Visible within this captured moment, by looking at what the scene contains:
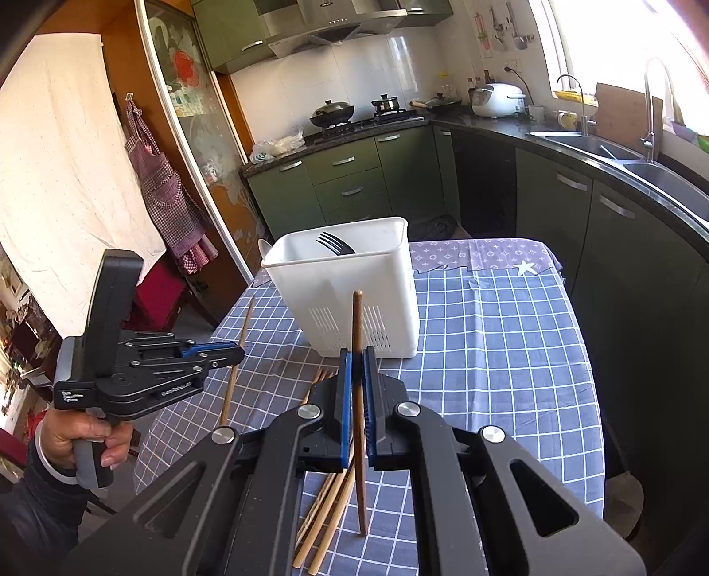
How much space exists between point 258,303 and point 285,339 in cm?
13.5

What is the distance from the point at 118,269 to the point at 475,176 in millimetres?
1466

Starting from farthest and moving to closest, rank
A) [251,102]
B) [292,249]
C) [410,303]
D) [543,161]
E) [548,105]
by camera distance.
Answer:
[251,102]
[548,105]
[543,161]
[292,249]
[410,303]

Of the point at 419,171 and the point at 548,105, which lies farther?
the point at 419,171

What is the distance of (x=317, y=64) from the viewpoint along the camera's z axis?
154.4cm

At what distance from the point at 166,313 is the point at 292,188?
3.583ft

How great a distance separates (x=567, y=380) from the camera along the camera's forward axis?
22.0cm

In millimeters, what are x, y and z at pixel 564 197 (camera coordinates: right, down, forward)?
(658, -296, 619)

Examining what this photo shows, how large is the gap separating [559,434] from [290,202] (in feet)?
5.992

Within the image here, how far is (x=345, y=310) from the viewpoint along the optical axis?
27.6cm

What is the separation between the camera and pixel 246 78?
1.531 metres

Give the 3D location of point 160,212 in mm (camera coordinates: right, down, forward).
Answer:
(-917, -384, 1031)

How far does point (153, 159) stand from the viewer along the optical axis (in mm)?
900

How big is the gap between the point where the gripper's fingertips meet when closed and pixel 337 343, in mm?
194

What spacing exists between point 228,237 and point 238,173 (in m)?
0.608

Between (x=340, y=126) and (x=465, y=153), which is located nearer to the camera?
(x=465, y=153)

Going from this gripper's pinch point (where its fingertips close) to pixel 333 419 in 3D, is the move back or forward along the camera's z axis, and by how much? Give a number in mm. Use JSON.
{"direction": "back", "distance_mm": 48}

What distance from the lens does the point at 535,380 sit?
0.782 ft

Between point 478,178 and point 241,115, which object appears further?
point 241,115

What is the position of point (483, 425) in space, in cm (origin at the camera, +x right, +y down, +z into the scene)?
(13.0, 13.1, 22.6)

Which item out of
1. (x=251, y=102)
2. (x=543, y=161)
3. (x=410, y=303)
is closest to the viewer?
(x=410, y=303)

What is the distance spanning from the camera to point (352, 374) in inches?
4.53

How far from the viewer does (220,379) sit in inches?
14.53

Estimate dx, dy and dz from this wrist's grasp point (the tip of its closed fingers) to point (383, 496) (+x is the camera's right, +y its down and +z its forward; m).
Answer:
(0.028, 0.152, 0.071)

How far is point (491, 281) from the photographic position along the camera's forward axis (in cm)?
37.2

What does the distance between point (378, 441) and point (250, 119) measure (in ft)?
7.697

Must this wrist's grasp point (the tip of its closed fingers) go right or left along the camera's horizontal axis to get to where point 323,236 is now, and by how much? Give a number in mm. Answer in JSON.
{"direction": "left", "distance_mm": 31}
